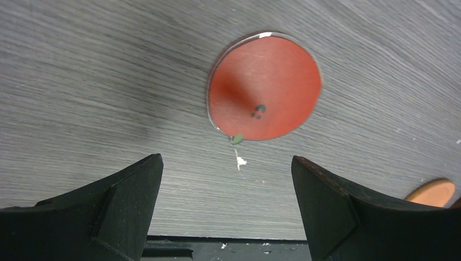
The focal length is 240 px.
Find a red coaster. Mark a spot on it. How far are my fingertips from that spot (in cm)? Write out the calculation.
Where the fingertips would meet: at (225, 160), depth: about 14.9 cm
Red coaster: at (263, 87), depth: about 16.5 cm
Ahead = object depth - fingertip depth = 16.5 - 14.9 = 1.6 cm
Right of the fingertips: about 2.7 cm
Down from the fingertips: about -4.9 cm
Total distance = sqrt(ahead^2 + right^2 + down^2) = sqrt(1.6^2 + 2.7^2 + (-4.9)^2) = 5.8 cm
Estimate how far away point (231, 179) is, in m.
0.205
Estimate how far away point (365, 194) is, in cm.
8.2
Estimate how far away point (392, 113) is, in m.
0.220
